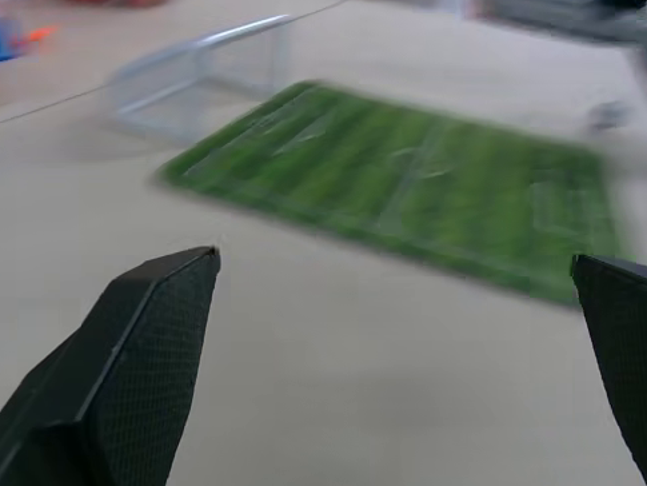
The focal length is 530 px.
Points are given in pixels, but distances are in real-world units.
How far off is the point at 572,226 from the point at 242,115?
20.7 centimetres

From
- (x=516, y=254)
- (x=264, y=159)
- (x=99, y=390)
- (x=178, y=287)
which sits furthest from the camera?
(x=264, y=159)

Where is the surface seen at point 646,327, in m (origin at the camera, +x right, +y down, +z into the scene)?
(0.047, 0.012, 0.073)

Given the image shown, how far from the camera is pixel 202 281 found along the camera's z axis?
9.6cm

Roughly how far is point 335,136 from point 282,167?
58 millimetres

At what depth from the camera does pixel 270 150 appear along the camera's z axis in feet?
0.97

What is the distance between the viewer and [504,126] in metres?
0.37

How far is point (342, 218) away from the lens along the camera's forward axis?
24.6 cm

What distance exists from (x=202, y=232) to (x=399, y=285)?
0.09 meters

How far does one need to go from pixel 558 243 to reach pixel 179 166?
192 millimetres

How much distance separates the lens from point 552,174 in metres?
0.31

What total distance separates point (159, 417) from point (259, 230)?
0.536 feet

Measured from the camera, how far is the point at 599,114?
0.43 m

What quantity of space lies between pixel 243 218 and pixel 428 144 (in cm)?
14.6

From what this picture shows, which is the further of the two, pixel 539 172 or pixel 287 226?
pixel 539 172

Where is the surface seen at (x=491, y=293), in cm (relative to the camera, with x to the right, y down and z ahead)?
(6.9, 2.1, 21.1)

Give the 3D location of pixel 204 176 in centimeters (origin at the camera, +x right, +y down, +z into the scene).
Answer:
(-5.9, -3.3, 26.5)

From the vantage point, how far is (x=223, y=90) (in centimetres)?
37.2

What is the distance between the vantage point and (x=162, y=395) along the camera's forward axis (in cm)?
7.4

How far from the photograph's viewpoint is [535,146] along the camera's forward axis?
347mm

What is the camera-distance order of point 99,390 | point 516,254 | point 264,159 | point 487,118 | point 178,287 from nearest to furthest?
point 99,390 → point 178,287 → point 516,254 → point 264,159 → point 487,118

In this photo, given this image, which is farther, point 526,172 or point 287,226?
point 526,172

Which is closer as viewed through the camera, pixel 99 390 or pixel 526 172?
pixel 99 390
